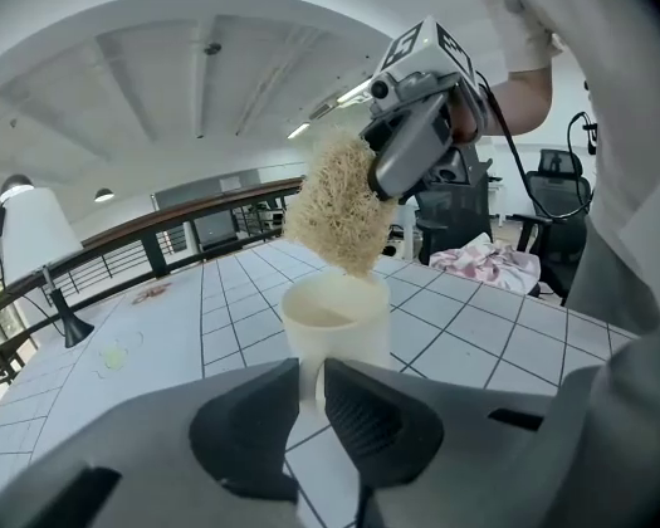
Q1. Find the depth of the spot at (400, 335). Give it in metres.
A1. I'd say 0.210 metres.

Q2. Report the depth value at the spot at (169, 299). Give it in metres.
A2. About 0.373 metres from the camera.

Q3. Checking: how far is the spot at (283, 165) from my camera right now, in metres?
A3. Somewhere near 6.848 metres.

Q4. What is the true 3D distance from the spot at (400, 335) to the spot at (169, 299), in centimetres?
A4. Straight line: 50.8 centimetres.

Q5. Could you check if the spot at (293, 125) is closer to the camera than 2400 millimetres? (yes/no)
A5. no

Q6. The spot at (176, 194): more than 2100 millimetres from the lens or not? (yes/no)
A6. yes

